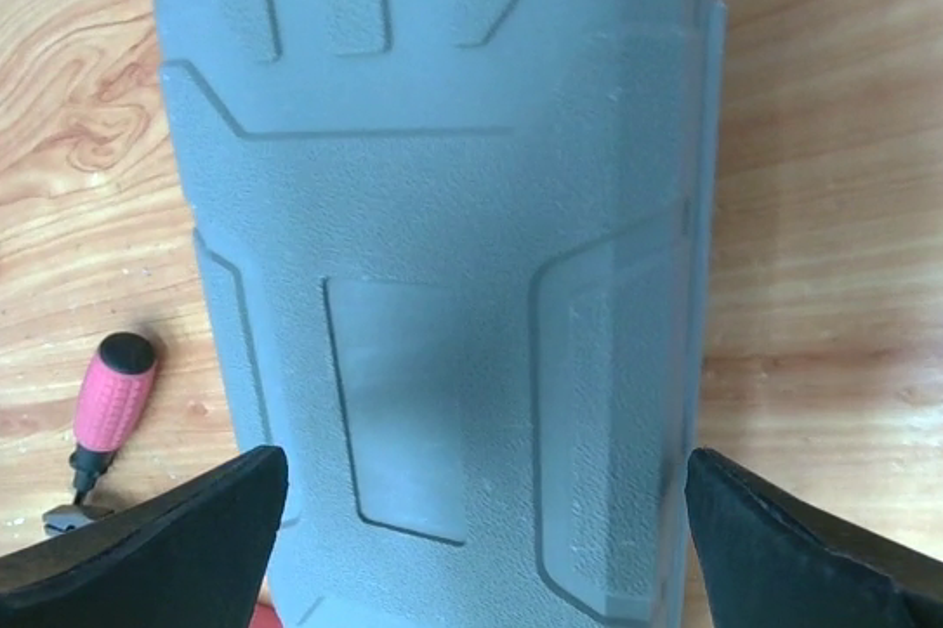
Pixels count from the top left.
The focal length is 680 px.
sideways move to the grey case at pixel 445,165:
left: 0.6 cm
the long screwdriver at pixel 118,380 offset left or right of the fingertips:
left: 13.3 cm
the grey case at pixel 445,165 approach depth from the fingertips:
2.8 cm
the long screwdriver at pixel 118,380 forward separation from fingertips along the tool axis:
7.1 cm
